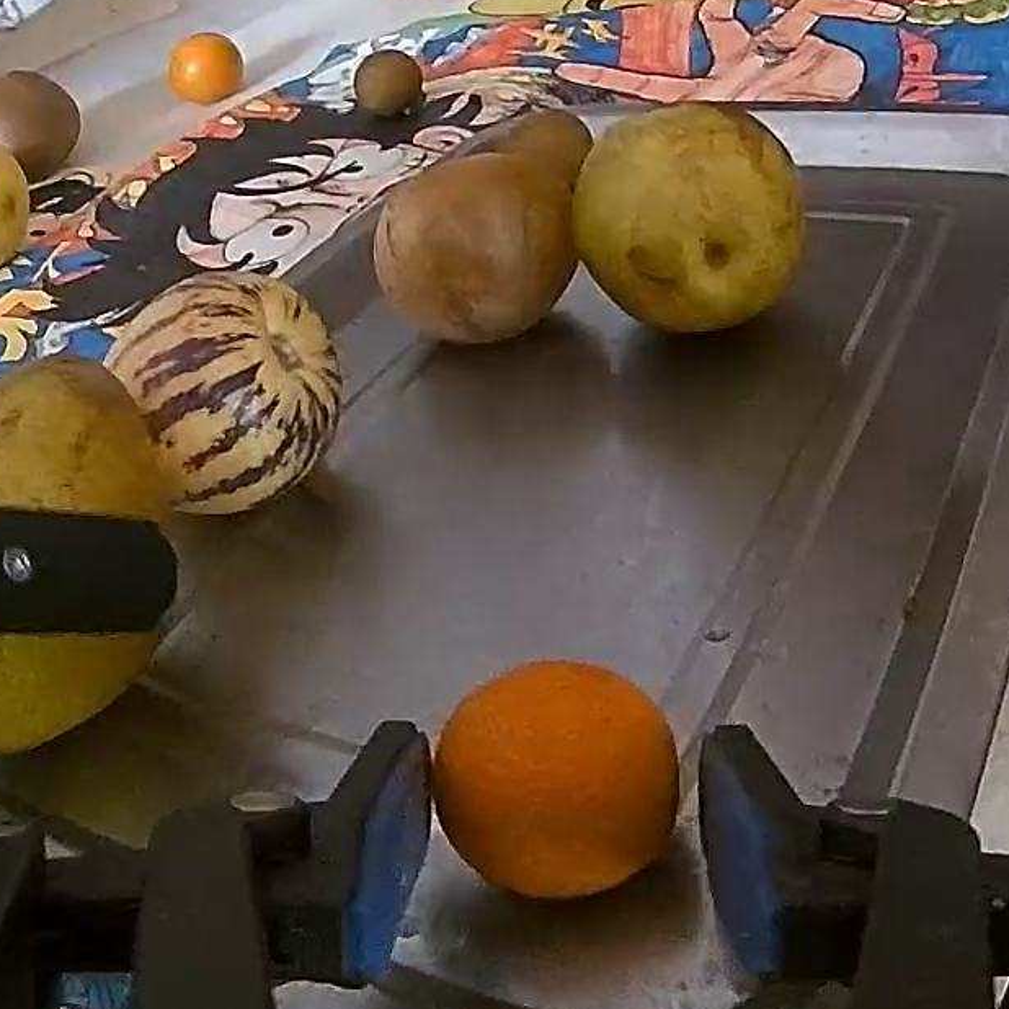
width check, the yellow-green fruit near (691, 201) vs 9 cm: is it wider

no

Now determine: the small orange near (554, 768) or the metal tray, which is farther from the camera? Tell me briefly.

The metal tray.

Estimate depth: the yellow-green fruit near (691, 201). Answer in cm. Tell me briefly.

Approximately 24.9 cm.

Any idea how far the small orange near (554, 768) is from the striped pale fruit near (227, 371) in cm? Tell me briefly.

Just about 12.4 cm.

